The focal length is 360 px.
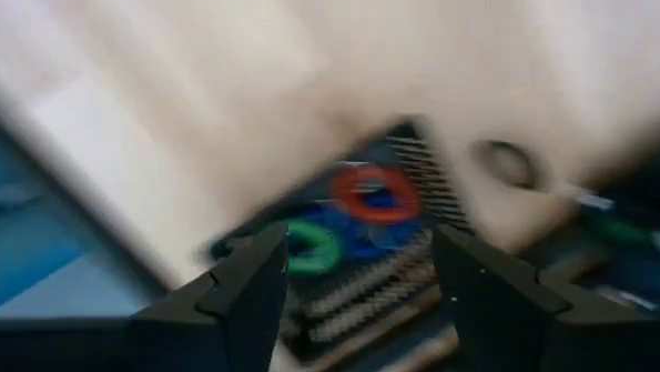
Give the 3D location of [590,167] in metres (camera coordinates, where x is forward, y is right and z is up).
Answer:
(0.278, 0.203, 0.015)

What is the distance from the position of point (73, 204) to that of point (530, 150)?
0.337 m

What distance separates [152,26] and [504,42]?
235mm

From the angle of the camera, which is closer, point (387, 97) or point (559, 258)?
point (387, 97)

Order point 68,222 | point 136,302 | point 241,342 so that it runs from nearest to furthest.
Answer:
point 241,342 → point 68,222 → point 136,302

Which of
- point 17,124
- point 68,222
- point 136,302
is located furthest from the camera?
point 136,302

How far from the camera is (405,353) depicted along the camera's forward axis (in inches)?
11.04

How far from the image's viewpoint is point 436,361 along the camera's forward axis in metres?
0.300

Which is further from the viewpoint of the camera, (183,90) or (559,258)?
(559,258)

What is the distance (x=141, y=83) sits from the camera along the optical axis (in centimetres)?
23.8

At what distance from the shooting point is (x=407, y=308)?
28.2cm

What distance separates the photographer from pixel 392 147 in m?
0.248

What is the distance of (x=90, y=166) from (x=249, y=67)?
13.3 cm

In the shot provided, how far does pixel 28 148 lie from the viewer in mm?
243

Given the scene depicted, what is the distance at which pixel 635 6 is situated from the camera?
0.803ft

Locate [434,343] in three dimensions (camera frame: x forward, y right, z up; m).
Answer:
(0.295, 0.085, -0.129)

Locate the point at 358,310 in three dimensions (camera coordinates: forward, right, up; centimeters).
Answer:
(28.6, 2.3, -9.8)

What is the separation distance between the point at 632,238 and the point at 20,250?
45.3cm

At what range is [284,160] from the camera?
0.854 feet

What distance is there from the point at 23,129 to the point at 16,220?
0.069m

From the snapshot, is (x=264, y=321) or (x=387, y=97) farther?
(x=387, y=97)

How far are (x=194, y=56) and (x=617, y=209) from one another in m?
0.318

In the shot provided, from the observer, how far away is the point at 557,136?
269mm
